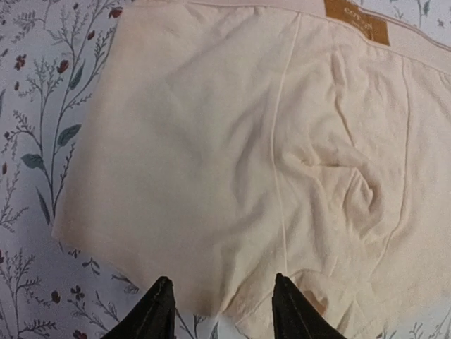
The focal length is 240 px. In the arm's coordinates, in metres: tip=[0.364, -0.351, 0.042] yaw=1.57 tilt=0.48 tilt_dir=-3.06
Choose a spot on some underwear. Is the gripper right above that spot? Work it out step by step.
Underwear: pixel (263, 138)
Going straight down, the gripper lands at: (227, 258)
Offset right in the image ≈ 0.020 m
Offset up in the image ≈ 0.068 m
Image right, in the arm's axes = (cos(yaw), sin(yaw)) = (cos(1.57), sin(1.57)) = (0.001, 1.000)
Image up, in the arm's axes = (-sin(yaw), cos(yaw)) = (-1.000, 0.001)
Move = offset right * image right + offset up * image up = 0.020 * (0.001, 1.000) + 0.068 * (-1.000, 0.001) = (-0.068, 0.020) m
Target = tip + move = (0.364, -0.351) + (-0.068, 0.020) = (0.296, -0.331) m
Distance to move = sqrt((-0.068)^2 + 0.020^2) = 0.071 m
Lined up (within 0.02 m)? 0.071 >= 0.02, so no
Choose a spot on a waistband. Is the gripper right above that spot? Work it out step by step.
Waistband: pixel (409, 42)
Going straight down, the gripper lands at: (227, 258)
Offset right in the image ≈ 0.143 m
Offset up in the image ≈ 0.148 m
Image right, in the arm's axes = (cos(yaw), sin(yaw)) = (cos(1.57), sin(1.57)) = (0.001, 1.000)
Image up, in the arm's axes = (-sin(yaw), cos(yaw)) = (-1.000, 0.001)
Move = offset right * image right + offset up * image up = 0.143 * (0.001, 1.000) + 0.148 * (-1.000, 0.001) = (-0.148, 0.143) m
Target = tip + move = (0.364, -0.351) + (-0.148, 0.143) = (0.216, -0.208) m
Distance to move = sqrt((-0.148)^2 + 0.143^2) = 0.206 m
Lined up (within 0.02 m)? 0.206 >= 0.02, so no
